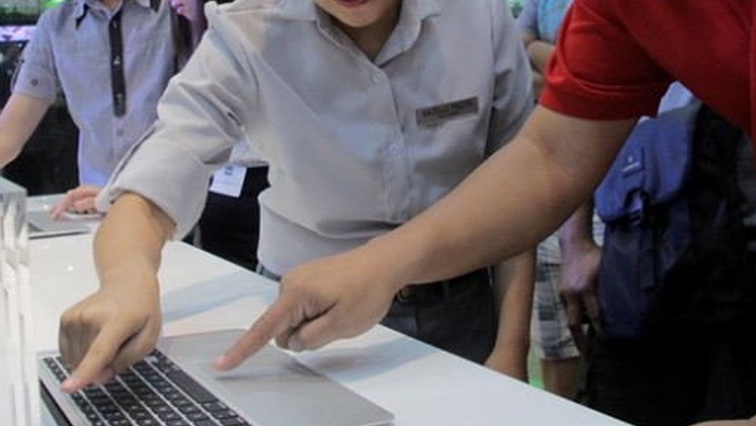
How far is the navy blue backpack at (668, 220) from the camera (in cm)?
158.1
